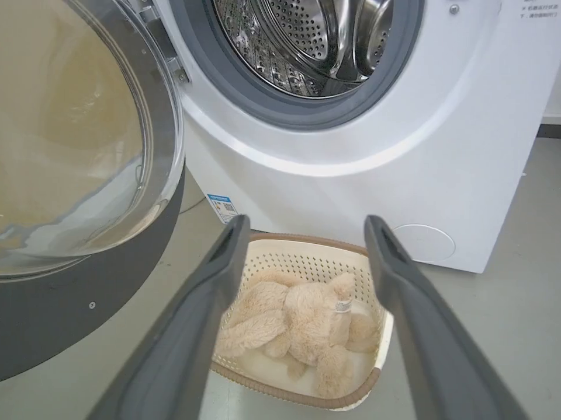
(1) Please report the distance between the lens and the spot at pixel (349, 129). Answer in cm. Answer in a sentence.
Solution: From the lens, the spot at pixel (349, 129) is about 42.7 centimetres away.
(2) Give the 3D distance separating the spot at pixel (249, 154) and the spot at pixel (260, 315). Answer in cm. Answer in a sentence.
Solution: In the real scene, the spot at pixel (249, 154) and the spot at pixel (260, 315) are separated by 28.7 centimetres, point to point.
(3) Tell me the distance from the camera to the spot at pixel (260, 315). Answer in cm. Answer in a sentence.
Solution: The distance between the lens and the spot at pixel (260, 315) is 45.1 centimetres.
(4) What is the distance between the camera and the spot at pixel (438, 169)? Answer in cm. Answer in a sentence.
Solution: Seen from the camera, the spot at pixel (438, 169) lies at a depth of 38.8 centimetres.
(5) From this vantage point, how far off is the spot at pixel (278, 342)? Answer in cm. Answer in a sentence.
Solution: From the lens, the spot at pixel (278, 342) is about 44.6 centimetres away.
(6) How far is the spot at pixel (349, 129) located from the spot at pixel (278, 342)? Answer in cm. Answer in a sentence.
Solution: The spot at pixel (278, 342) lies at a distance from the spot at pixel (349, 129) of about 34.2 centimetres.
